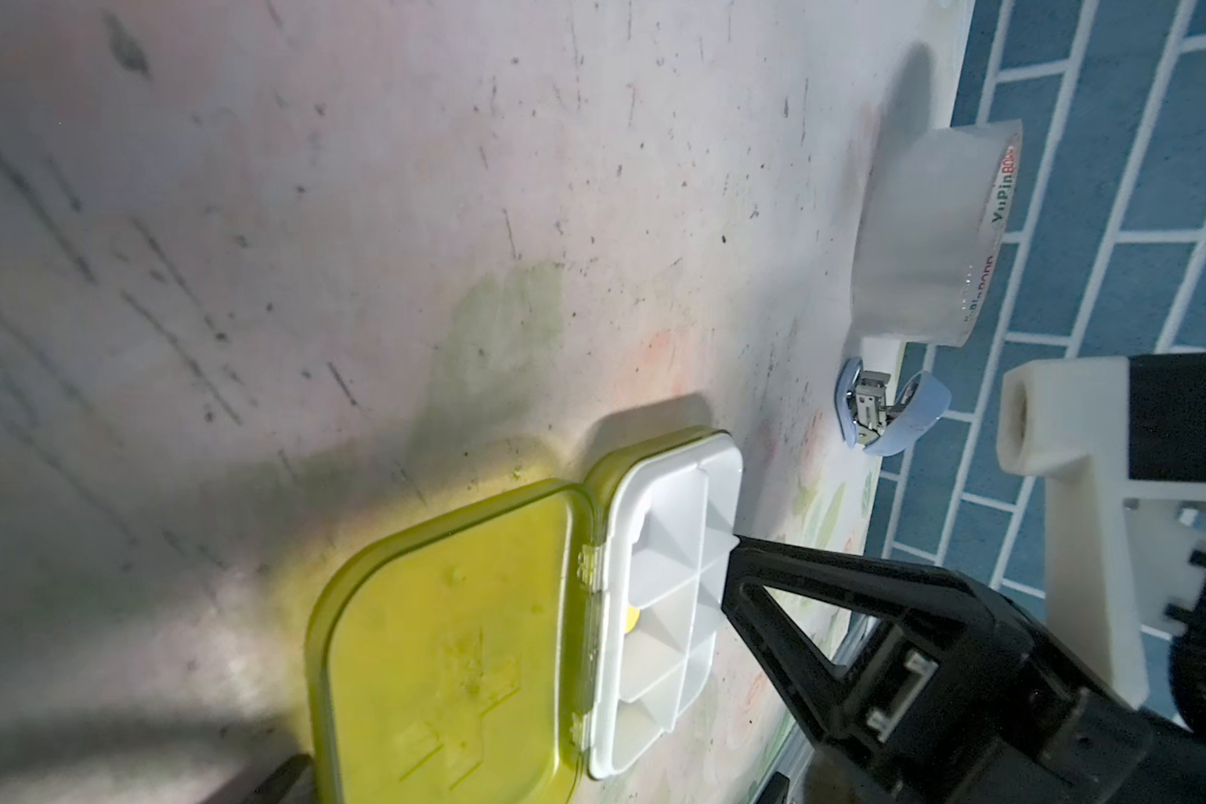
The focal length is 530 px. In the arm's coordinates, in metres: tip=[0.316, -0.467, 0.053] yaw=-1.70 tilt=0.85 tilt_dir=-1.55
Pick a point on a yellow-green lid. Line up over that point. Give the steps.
Yellow-green lid: at (446, 629)
Where the gripper would land: (451, 668)
Gap right in the image ≈ 0.000 m
Gap up in the image ≈ 0.010 m
Image right, in the arm's axes = (cos(yaw), sin(yaw)) = (cos(-1.70), sin(-1.70)) = (-0.129, -0.992)
Image up, in the arm's axes = (-sin(yaw), cos(yaw)) = (0.992, -0.129)
Move = gap right × image right + gap up × image up = 0.000 × (-0.129, -0.992) + 0.010 × (0.992, -0.129) = (0.010, -0.001) m
Goal = tip + move = (0.316, -0.467) + (0.010, -0.001) = (0.326, -0.468) m
Length of the move = √(0.010² + (-0.001)²) = 0.010 m
Lined up to begin with (within 0.02 m)? 0.010 < 0.02, so yes
